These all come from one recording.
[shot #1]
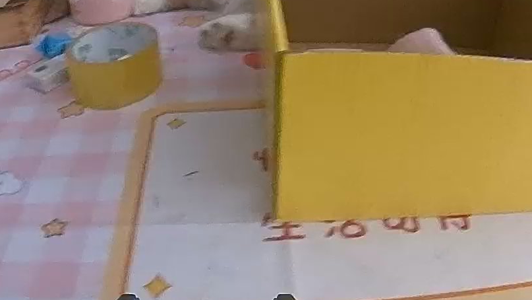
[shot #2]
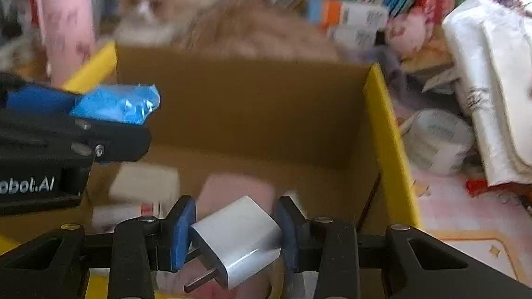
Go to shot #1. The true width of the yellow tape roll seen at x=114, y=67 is 8.1 cm.
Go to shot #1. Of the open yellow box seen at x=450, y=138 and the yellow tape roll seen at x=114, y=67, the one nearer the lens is the open yellow box.
